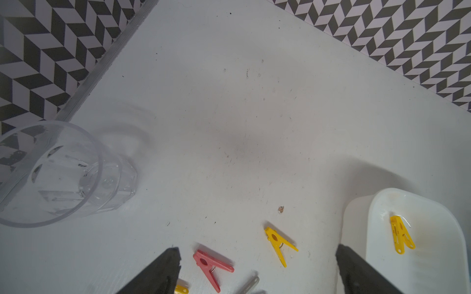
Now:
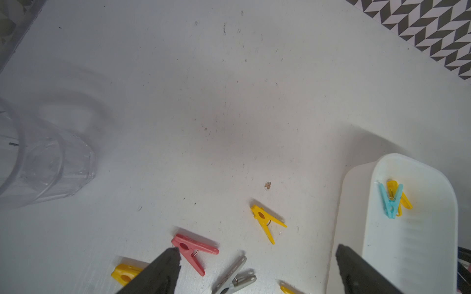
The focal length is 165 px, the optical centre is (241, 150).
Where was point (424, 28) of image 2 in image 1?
[427, 69]
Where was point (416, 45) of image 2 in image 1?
[421, 84]
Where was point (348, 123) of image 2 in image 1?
[357, 154]
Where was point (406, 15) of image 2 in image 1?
[409, 59]
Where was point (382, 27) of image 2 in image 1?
[387, 68]
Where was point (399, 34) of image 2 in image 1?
[404, 74]
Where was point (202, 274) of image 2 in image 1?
[218, 291]
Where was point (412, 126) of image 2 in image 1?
[422, 159]
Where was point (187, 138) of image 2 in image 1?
[211, 163]
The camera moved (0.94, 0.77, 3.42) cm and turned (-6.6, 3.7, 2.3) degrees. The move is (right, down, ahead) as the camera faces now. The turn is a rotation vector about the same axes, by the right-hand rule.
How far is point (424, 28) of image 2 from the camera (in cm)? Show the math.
Same point in image 1: (427, 69)
Lens distortion: small, but non-square pixels can throw off triangulation
Depth ≈ 35.3 cm
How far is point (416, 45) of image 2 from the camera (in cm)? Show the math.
Same point in image 1: (421, 84)
Lens distortion: small, but non-square pixels can throw off triangulation
Depth ≈ 38.3 cm
